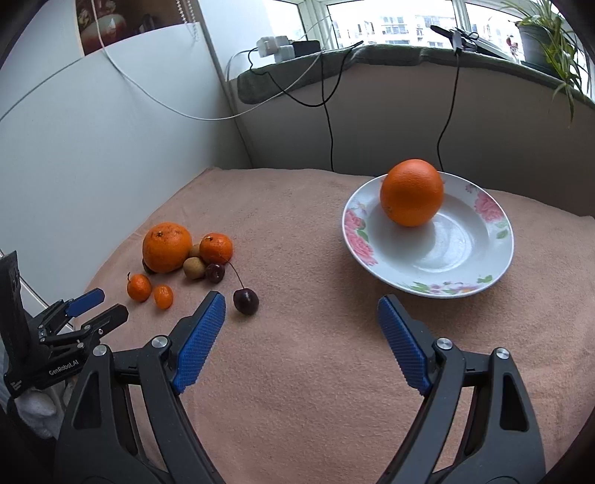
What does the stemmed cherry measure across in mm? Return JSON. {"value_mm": 24}
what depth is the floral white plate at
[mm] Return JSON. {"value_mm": 163}
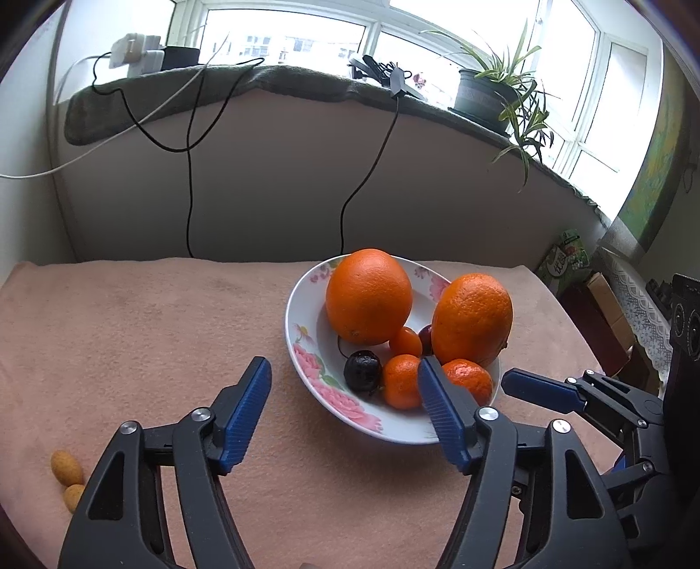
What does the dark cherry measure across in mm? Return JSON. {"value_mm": 26}
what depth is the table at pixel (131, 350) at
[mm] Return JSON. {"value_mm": 155}
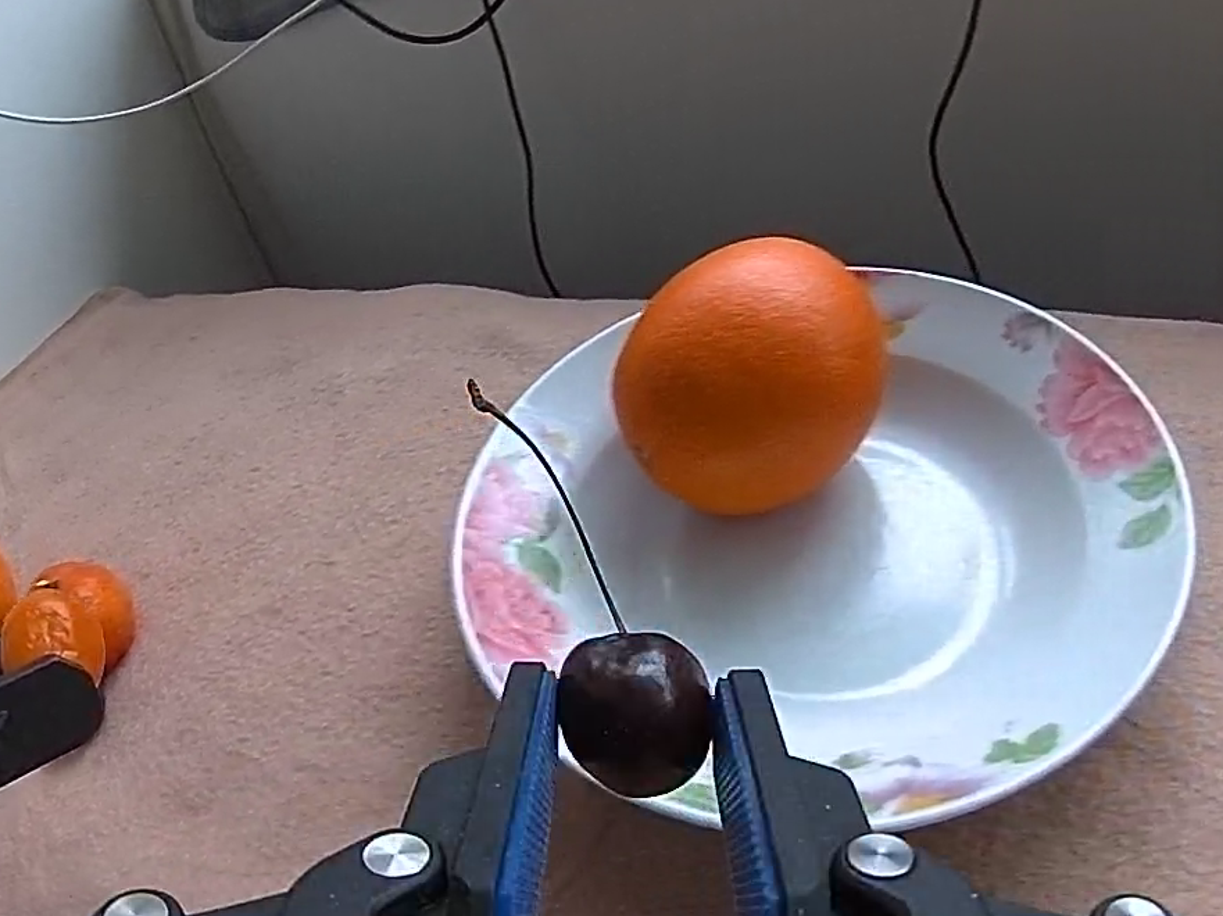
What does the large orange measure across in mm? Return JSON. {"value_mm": 72}
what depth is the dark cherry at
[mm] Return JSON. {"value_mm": 113}
